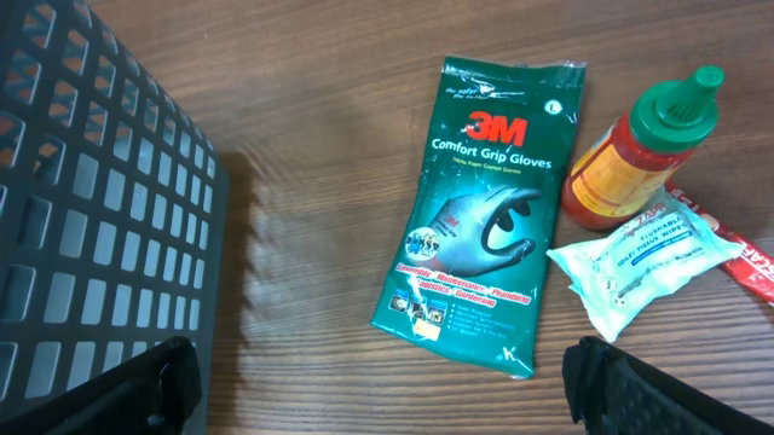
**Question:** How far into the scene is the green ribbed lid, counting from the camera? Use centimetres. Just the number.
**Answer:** 21

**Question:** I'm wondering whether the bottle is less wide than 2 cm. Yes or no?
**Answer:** no

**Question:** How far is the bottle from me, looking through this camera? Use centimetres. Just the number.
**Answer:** 22

